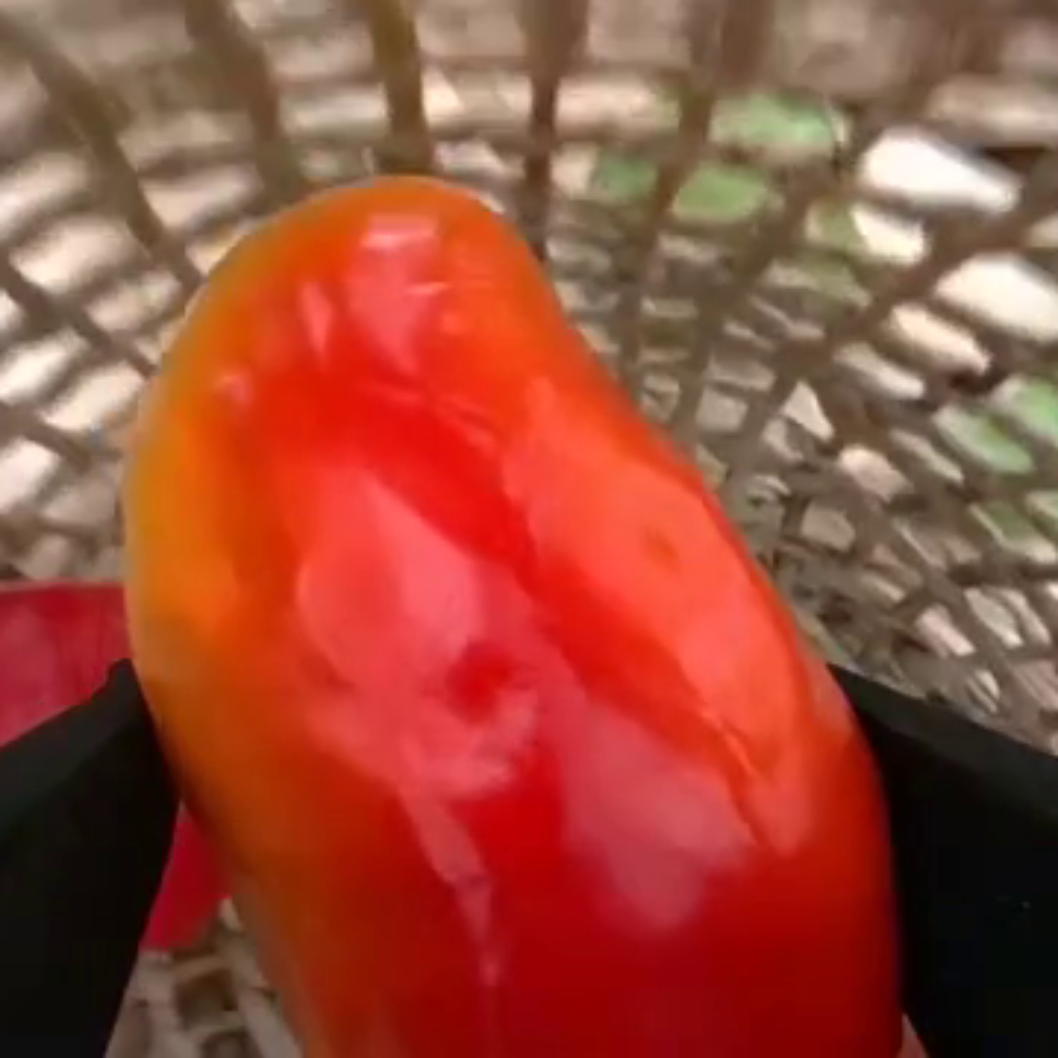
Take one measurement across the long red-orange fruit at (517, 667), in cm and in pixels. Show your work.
True size ≈ 5.4 cm
Opposite edges: (200, 818), (747, 558)
Size in the image = √((747 - 200)² + (818 - 558)²) = 606 px
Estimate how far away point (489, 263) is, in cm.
9.0
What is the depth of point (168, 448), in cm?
8.9
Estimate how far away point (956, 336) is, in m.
0.184
